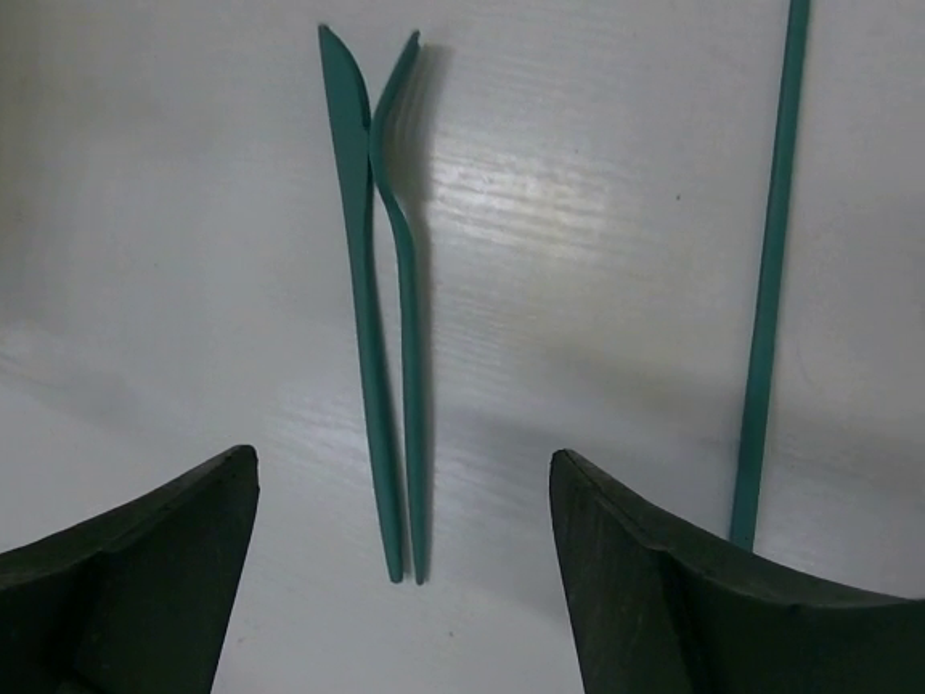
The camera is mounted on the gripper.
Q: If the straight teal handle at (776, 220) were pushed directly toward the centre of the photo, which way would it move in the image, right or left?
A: left
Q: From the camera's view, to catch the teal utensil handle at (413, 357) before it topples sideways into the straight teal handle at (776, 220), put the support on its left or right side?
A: right
